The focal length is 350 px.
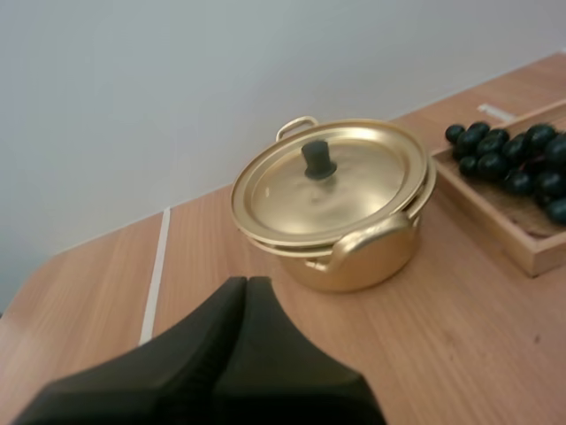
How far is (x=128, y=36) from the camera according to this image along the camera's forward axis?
379 millimetres

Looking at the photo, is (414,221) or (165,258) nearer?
(414,221)

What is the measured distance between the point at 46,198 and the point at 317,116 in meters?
0.389

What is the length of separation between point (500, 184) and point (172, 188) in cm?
40.2

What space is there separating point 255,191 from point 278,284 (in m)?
0.088

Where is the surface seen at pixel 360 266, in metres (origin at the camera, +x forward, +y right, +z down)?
(0.254, 0.052, 0.041)

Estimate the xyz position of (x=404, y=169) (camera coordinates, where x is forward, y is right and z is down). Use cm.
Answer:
(27.7, 9.3, -3.4)

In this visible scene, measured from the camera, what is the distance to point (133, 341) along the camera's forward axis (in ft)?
1.049

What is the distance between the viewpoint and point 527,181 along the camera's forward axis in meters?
0.262

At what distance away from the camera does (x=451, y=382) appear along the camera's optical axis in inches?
8.19

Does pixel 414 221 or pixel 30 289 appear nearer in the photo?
pixel 414 221

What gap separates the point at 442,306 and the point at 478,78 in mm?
388

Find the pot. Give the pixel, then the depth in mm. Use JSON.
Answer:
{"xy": [340, 213], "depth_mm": 252}

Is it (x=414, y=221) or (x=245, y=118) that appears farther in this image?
(x=245, y=118)

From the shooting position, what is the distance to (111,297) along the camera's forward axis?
38.5cm

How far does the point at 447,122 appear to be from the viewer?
43.9 centimetres

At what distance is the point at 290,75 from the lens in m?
0.439

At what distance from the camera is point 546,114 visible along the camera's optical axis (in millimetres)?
352
